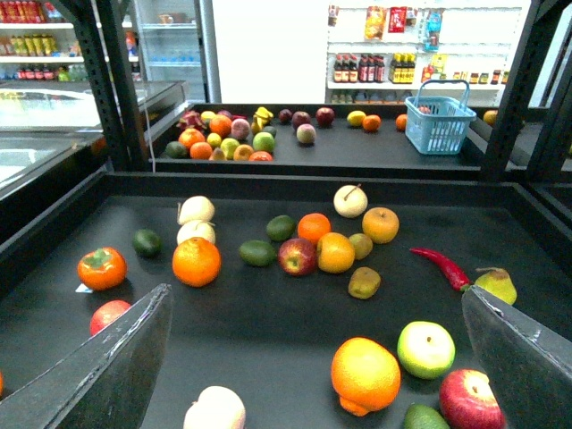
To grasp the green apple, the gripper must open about 3.3 in.
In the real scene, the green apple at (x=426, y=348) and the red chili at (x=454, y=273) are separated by 9.7 in, point to point.
